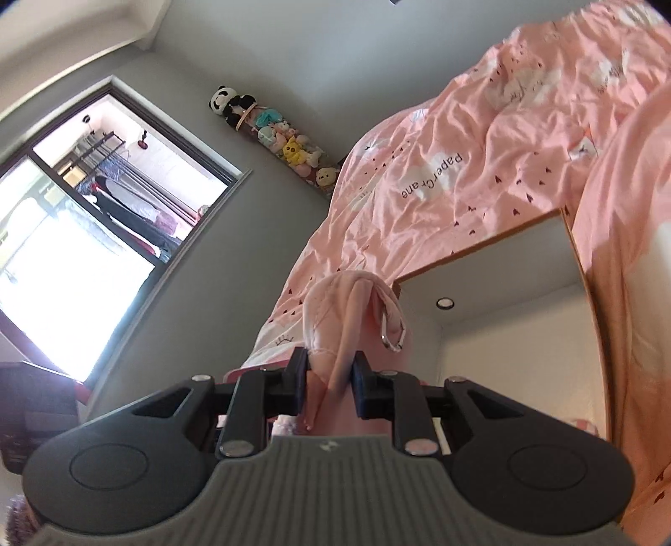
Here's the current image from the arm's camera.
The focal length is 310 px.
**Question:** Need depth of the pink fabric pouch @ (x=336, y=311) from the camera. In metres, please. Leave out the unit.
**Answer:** 0.135

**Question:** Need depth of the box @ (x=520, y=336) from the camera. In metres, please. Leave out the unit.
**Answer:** 0.313

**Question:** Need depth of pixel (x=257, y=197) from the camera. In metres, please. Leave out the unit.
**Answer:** 2.072

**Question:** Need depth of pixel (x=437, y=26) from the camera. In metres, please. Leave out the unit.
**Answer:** 1.299

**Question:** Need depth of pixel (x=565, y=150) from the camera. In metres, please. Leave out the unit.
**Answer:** 0.368

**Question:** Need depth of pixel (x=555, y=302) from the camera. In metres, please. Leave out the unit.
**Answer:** 0.296

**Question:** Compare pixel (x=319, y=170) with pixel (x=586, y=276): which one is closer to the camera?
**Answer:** pixel (x=586, y=276)

